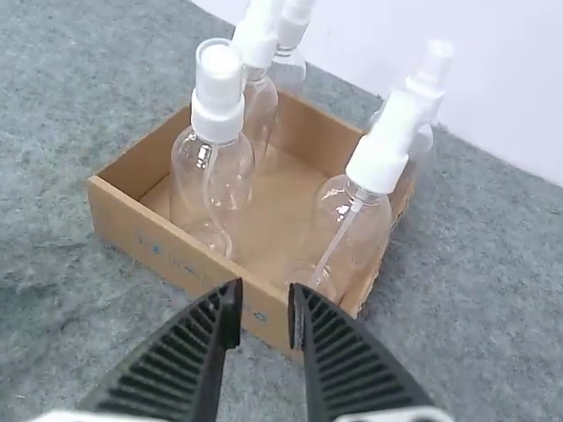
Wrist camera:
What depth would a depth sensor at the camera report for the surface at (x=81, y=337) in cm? 23.1 cm
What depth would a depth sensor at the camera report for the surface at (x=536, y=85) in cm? 36.2 cm
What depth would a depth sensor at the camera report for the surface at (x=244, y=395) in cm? 23.9 cm
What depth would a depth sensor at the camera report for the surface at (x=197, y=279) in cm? 23.9 cm
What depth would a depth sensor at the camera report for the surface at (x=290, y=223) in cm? 31.5 cm
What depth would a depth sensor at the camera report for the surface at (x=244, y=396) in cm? 23.9 cm
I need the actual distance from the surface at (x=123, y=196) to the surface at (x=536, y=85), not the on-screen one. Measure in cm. 34.7 cm
